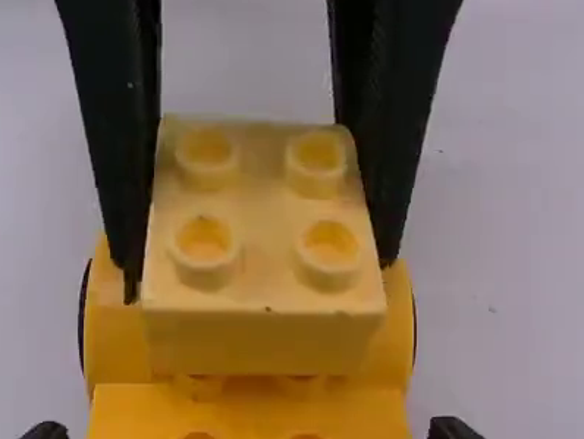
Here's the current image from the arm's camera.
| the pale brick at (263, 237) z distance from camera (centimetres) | 8 |
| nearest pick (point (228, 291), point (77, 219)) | point (228, 291) |
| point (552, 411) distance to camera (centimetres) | 12 |
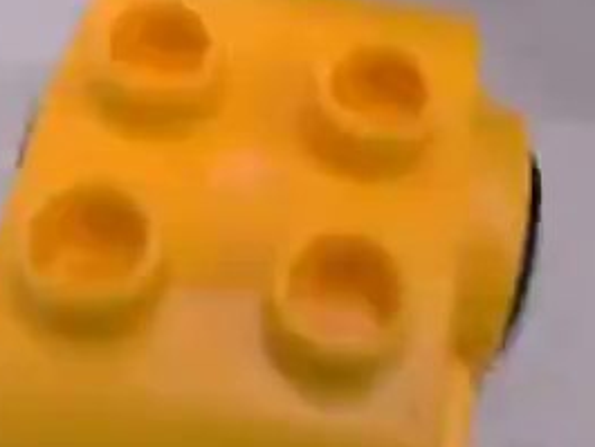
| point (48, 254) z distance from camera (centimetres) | 6 |
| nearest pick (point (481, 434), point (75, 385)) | point (75, 385) |
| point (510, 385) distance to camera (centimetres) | 12 |
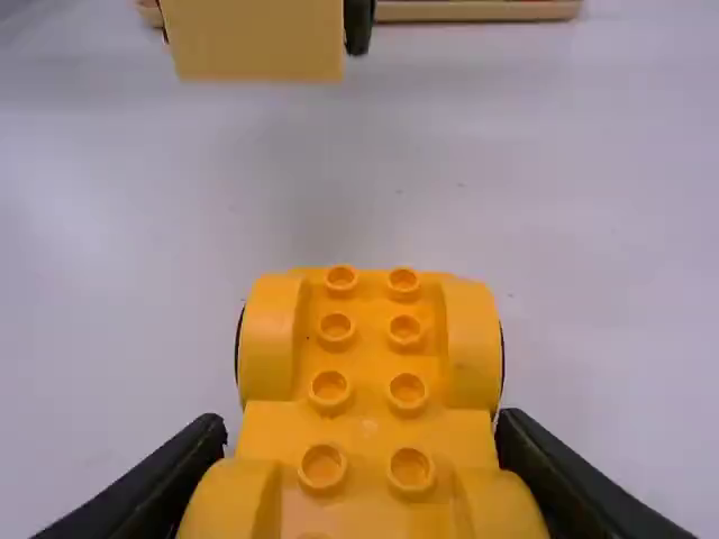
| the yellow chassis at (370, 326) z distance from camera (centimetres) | 10 |
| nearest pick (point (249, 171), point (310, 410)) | point (310, 410) |
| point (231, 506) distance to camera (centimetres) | 7 |
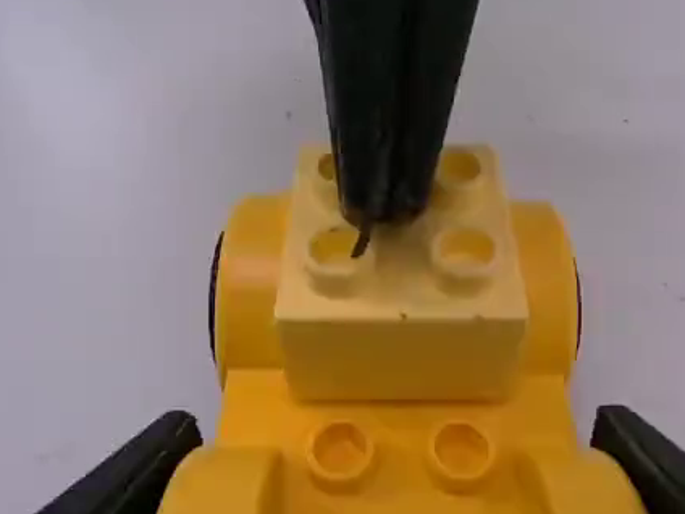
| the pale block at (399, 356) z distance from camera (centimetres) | 9 |
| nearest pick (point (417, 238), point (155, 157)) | point (417, 238) |
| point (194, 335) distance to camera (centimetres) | 13 |
